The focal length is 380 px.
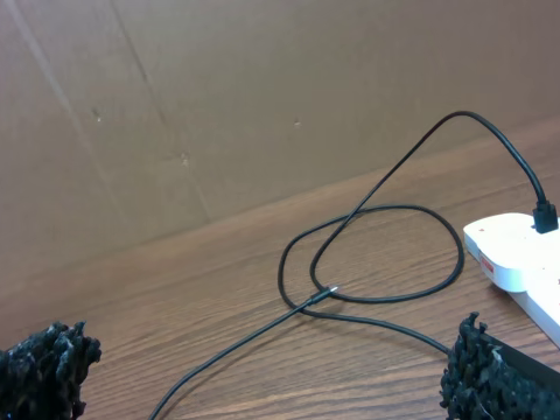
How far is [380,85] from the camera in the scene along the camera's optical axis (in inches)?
22.28

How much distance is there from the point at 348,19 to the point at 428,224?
1.004 ft

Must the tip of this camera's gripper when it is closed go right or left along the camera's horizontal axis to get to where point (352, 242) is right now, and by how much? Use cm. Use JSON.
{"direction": "right", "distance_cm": 9.0}

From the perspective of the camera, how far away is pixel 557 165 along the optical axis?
0.457m

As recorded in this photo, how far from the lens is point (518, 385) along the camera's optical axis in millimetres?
72

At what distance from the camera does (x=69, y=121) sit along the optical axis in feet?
1.921

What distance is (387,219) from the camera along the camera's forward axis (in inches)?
18.65

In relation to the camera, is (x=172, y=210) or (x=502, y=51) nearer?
(x=502, y=51)

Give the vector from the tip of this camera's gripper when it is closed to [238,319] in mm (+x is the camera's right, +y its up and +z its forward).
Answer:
(-41, -81, 306)

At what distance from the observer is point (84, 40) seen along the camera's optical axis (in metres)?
0.536

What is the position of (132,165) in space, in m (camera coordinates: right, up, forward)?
(-0.243, 0.074, 0.616)

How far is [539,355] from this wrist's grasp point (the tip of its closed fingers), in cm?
25.2

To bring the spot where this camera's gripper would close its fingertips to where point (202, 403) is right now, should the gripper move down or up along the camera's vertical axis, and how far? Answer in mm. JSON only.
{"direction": "down", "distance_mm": 129}

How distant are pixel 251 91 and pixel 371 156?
0.216 m

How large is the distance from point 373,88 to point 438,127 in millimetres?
122

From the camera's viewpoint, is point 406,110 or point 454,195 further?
point 406,110

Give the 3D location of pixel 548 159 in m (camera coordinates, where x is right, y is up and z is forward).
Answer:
(0.333, 0.063, 0.473)

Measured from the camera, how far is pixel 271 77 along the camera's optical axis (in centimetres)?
56.0

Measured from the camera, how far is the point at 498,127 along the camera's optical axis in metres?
0.593

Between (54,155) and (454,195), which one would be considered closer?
(454,195)

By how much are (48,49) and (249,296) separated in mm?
466

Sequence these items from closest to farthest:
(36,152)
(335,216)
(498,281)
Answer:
(498,281), (335,216), (36,152)

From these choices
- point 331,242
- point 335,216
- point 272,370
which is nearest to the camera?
point 272,370

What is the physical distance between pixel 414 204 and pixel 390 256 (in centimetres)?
10.6

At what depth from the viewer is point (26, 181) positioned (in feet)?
2.055

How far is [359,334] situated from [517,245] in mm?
142

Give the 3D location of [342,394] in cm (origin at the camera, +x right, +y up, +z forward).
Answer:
(4.6, -13.8, 28.3)
